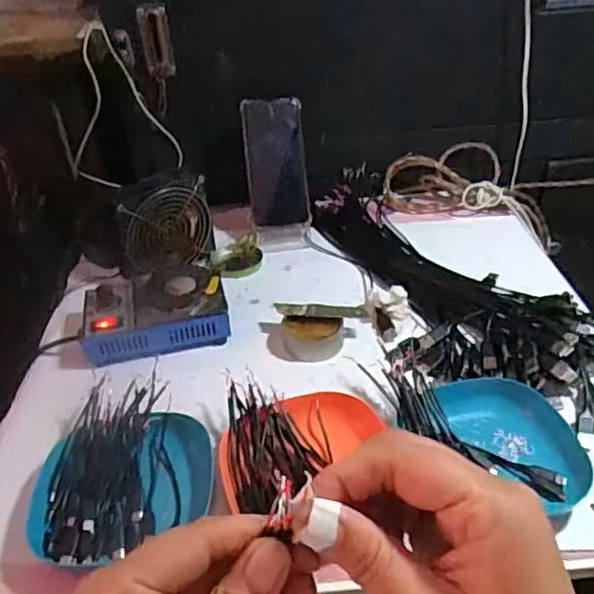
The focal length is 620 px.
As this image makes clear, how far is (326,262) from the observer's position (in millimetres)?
782

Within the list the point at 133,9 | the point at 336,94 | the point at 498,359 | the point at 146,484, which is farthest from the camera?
the point at 336,94

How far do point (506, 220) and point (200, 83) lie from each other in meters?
0.440

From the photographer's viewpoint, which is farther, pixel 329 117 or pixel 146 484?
pixel 329 117

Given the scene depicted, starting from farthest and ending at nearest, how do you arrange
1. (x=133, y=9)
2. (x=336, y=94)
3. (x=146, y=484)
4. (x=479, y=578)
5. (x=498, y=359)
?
(x=336, y=94) > (x=133, y=9) > (x=498, y=359) > (x=146, y=484) > (x=479, y=578)

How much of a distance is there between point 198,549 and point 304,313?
0.440 metres

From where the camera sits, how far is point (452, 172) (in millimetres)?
852

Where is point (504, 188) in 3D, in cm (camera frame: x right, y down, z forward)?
(27.9, -14.6, 83.3)

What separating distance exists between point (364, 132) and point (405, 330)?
340mm

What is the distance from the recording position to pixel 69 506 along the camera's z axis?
48.4cm

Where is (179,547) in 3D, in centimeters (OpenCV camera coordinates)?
(-4.2, 9.0, 22.1)

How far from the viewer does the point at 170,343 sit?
632 millimetres

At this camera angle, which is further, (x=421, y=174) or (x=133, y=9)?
(x=421, y=174)

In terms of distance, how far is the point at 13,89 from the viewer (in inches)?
30.67

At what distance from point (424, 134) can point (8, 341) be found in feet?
2.333

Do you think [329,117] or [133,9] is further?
[329,117]

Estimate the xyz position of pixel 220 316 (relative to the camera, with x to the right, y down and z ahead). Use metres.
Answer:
(-0.080, 0.021, 0.648)

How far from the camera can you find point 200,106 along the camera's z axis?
0.821m

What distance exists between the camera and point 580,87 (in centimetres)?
83.1

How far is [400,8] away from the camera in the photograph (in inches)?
31.04

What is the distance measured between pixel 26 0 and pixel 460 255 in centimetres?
65.5

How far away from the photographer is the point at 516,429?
0.522 meters

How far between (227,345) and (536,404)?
31.1 centimetres
